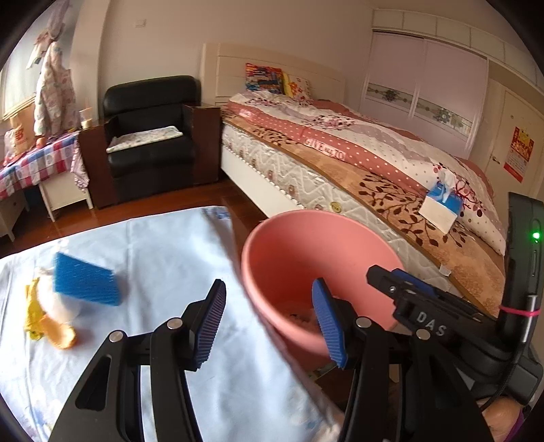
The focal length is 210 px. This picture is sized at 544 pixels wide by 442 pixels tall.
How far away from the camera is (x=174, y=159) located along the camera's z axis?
1148mm

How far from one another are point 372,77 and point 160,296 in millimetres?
3479

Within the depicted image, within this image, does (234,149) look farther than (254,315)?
Yes

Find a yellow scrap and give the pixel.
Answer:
[32, 311]

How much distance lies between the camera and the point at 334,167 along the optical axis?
0.631 m

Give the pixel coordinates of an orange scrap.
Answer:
(63, 335)

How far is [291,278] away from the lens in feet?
1.282

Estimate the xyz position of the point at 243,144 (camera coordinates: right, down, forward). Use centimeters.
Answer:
(-15.1, -47.3, 107.3)

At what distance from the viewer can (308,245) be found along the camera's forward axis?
36.8 cm

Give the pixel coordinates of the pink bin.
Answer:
(272, 245)

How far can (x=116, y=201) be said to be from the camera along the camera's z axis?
42.75 inches

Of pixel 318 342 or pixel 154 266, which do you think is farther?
pixel 154 266

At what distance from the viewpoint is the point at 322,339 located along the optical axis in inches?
6.72

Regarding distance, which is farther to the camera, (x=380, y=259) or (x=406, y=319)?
(x=380, y=259)

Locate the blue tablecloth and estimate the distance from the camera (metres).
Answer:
(163, 258), 0.264 metres

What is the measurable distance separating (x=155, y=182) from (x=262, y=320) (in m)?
1.269

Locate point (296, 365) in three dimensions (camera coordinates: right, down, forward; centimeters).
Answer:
(2.6, 13.4, 17.7)

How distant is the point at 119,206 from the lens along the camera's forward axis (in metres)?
1.109

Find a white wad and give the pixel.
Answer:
[60, 304]

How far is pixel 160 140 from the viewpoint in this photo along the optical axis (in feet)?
3.460

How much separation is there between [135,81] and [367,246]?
6.477 ft

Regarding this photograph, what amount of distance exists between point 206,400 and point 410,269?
0.540 meters
